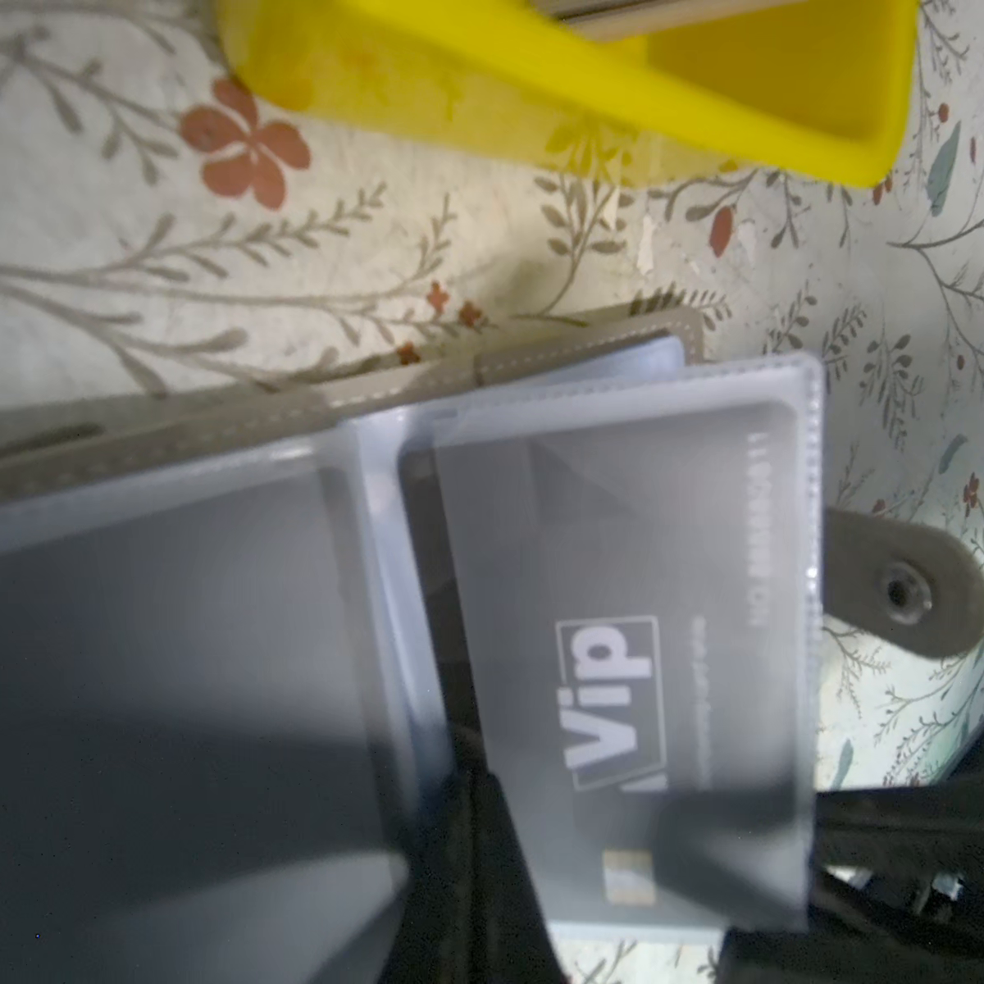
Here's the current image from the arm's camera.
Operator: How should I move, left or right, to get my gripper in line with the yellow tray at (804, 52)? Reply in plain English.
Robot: Compared with the jaws, the yellow tray at (804, 52) is off to the right.
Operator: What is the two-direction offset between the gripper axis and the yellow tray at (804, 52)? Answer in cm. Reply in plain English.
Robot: The sideways and vertical offset from the gripper's axis to the yellow tray at (804, 52) is 5.2 centimeters to the right and 10.6 centimeters up.
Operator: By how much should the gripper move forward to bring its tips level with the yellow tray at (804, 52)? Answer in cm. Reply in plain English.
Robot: The forward distance from the fingertips along the tool axis to the yellow tray at (804, 52) is 4.0 centimeters.
